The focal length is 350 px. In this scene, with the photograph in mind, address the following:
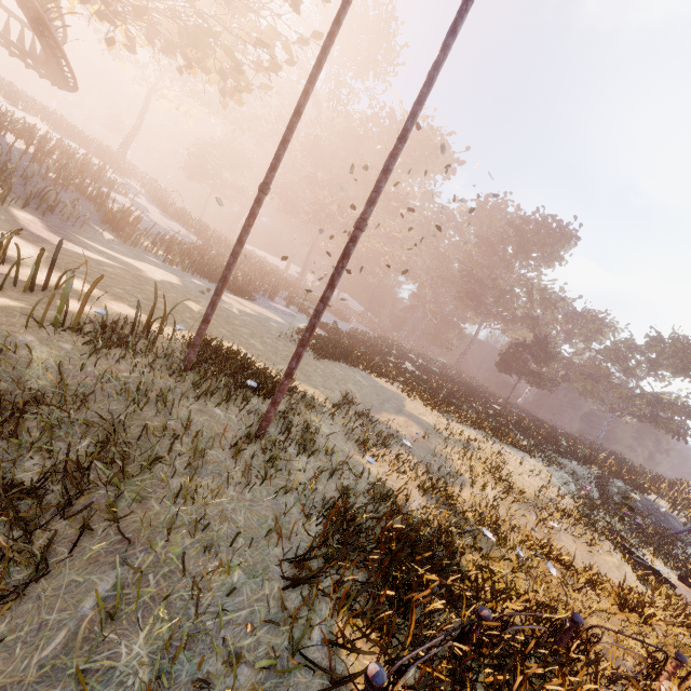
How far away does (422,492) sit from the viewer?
774cm

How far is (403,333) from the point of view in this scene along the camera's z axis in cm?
7962

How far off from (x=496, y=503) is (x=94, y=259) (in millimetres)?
14773

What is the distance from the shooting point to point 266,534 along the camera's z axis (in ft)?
12.8

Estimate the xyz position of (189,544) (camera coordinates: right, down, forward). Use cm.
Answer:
(-160, 204, 354)

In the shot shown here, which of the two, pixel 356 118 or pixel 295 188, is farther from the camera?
pixel 356 118

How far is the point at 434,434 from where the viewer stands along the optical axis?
12.8 m

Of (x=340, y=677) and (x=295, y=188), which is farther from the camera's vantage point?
(x=295, y=188)

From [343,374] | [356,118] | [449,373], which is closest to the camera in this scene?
[343,374]

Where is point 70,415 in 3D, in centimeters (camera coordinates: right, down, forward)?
(-355, 90, 446)

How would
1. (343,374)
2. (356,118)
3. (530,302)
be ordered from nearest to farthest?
(343,374) < (530,302) < (356,118)

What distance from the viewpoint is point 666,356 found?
44375mm

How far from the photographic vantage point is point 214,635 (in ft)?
9.66

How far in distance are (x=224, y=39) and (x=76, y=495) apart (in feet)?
56.9

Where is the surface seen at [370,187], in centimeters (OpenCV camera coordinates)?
(365, -2276, 4972)

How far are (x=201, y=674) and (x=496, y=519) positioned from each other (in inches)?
274

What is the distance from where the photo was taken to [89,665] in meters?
2.52

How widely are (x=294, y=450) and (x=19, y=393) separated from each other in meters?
3.91

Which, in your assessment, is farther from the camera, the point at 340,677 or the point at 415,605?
the point at 415,605

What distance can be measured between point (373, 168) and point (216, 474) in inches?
2074

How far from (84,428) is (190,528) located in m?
2.05

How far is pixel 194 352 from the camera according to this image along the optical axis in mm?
6512

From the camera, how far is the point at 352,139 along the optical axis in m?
49.8
